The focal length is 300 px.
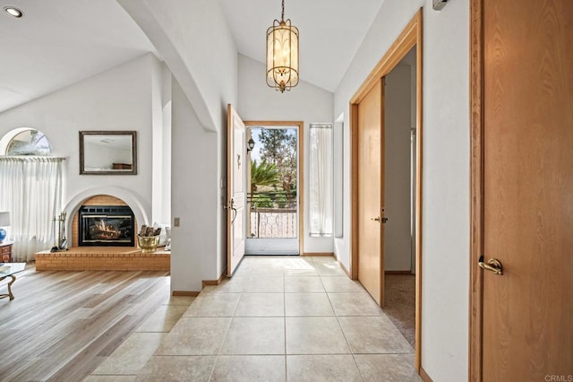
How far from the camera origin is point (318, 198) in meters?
5.11

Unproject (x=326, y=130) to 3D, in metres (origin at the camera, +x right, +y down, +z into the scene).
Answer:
(0.68, -1.03, 5.08)

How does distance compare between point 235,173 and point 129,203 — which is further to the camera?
point 129,203

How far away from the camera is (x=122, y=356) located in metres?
2.26

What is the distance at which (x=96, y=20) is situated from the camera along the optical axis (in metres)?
4.08

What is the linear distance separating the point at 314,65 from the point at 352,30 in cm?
120

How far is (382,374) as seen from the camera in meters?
1.89

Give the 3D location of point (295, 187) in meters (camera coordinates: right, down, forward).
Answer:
(0.22, -0.08, 7.84)

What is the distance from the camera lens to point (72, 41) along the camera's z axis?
14.4 feet

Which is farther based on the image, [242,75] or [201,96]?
[242,75]

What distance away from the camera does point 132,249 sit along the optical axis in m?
5.22

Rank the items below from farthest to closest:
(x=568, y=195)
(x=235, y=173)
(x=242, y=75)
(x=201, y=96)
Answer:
1. (x=242, y=75)
2. (x=235, y=173)
3. (x=201, y=96)
4. (x=568, y=195)

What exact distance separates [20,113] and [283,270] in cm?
560

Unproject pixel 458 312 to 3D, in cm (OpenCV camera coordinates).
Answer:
(86, 61, 150)

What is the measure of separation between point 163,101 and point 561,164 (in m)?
6.08

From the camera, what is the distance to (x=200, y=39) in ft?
9.41

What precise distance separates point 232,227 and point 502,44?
10.9 ft

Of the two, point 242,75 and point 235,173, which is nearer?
point 235,173

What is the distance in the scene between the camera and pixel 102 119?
541 cm

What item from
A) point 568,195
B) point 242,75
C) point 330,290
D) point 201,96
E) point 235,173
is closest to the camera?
point 568,195

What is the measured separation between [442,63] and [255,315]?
8.02 feet

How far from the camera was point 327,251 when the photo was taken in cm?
514

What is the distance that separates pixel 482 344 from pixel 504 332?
0.54ft
